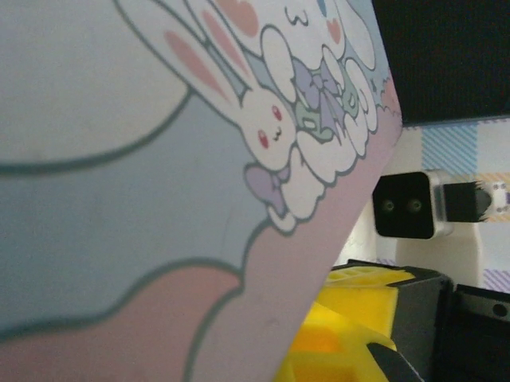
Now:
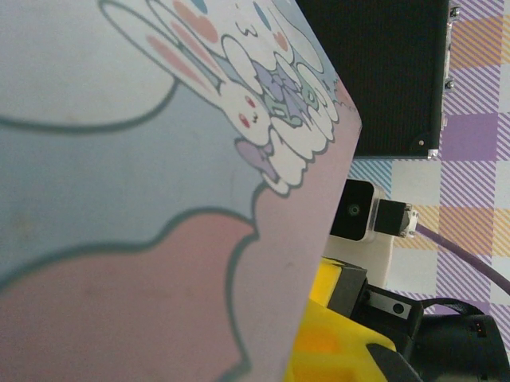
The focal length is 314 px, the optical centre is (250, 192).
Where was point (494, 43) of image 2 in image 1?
out of view
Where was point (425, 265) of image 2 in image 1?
out of view
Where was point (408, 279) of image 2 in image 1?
[502, 257]
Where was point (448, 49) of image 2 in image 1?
out of view
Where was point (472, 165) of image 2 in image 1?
out of view
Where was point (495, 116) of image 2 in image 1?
out of view
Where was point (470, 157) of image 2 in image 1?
out of view
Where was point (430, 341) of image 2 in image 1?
out of view
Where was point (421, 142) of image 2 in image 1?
out of view
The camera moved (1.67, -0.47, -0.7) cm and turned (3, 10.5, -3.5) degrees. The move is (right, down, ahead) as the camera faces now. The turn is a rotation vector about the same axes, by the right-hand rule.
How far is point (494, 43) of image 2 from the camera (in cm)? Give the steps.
Same point in image 1: out of view, so can't triangulate
Depth ~ 56.9 cm
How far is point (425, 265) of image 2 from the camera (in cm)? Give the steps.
Same point in image 1: out of view, so can't triangulate
Depth ~ 61.2 cm
